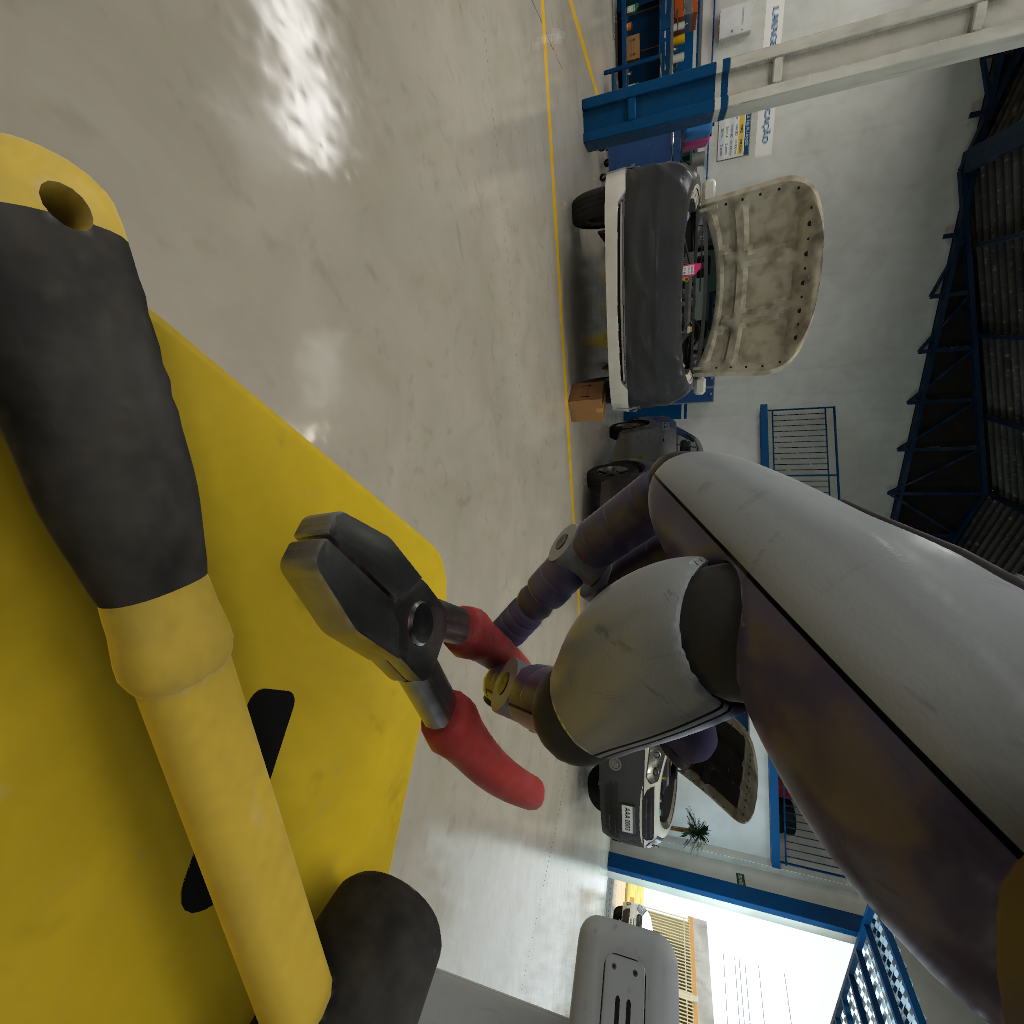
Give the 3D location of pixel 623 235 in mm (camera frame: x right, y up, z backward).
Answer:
(809, 2005, -3193)

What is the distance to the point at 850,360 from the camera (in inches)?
326.58

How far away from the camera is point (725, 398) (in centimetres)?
916.6

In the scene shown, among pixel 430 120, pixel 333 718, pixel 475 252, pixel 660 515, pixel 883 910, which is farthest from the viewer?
pixel 475 252

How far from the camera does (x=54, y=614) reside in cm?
11.1

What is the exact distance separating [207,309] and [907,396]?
11.041 m

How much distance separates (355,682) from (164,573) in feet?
0.438

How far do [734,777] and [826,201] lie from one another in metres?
9.163

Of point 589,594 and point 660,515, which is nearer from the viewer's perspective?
point 660,515

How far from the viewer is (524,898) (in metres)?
2.863

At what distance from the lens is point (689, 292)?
3702 millimetres

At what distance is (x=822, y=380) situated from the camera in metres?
8.546

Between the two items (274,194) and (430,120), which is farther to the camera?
(430,120)

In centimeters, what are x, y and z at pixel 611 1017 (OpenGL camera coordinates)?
(7.3, -37.1, -32.3)

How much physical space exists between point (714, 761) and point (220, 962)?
6.003m

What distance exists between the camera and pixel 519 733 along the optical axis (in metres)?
2.706

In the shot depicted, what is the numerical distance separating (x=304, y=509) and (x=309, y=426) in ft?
3.181

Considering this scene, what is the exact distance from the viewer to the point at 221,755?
12.4 cm

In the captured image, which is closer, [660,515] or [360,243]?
[660,515]

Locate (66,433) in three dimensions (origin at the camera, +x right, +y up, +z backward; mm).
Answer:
(-95, 17, -94)

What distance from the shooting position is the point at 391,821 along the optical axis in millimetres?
255

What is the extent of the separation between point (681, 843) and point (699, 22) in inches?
554.92

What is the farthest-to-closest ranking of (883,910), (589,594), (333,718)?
(333,718), (589,594), (883,910)
